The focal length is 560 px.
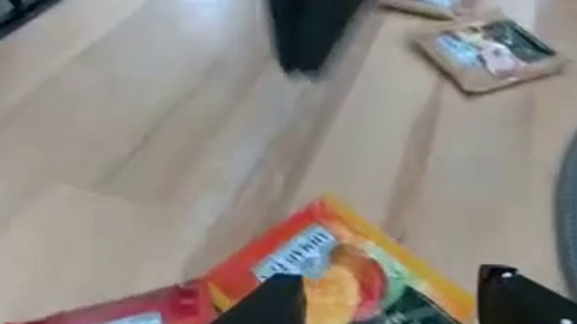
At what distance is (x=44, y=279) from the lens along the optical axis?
0.632 feet

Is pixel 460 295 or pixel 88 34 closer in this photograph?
pixel 460 295

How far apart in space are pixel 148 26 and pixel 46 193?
13.8cm

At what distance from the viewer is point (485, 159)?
0.812 ft

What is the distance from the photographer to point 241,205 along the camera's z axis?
22.1 centimetres

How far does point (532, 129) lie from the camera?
10.47 inches

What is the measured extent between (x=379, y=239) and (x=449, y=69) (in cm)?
13.5

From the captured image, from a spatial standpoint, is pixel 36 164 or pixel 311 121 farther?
pixel 311 121

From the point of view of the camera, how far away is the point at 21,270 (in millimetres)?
195

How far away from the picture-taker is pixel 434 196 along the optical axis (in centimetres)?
22.8

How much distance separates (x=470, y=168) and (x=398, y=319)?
93mm

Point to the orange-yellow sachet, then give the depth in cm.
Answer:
(342,300), 18.3 cm

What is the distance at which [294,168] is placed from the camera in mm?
239

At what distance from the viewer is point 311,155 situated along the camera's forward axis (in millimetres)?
245

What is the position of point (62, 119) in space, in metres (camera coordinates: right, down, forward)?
(-0.100, -0.018, 0.259)

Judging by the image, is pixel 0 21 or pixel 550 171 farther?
pixel 0 21

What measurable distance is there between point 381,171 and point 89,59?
0.539 ft

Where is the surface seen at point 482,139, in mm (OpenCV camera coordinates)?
(93, -11, 258)
